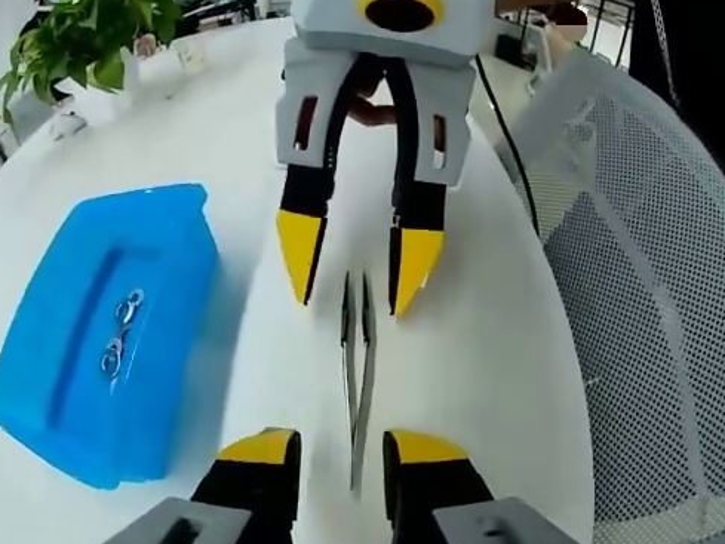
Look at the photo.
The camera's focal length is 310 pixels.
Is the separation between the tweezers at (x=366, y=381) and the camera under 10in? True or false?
True.
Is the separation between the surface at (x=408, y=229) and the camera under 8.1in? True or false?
True.
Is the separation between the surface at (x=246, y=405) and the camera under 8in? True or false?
True.
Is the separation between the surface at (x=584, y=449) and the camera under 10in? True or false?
True.
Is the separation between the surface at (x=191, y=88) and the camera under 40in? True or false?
True.
